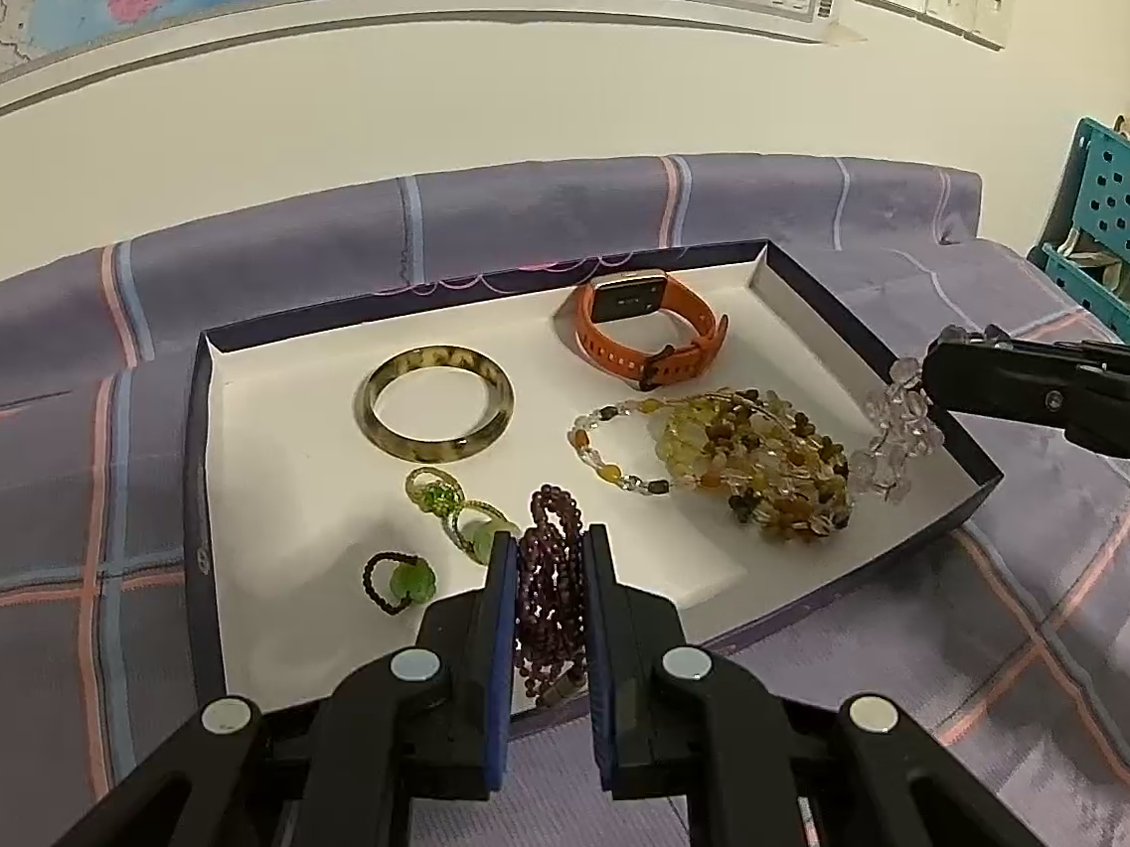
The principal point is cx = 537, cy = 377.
Along the camera axes (x right, y down, z forward), how far is the orange watch from the camera in each direction? Give signed values in centimeters.
(3.6, -4.9, 29.3)

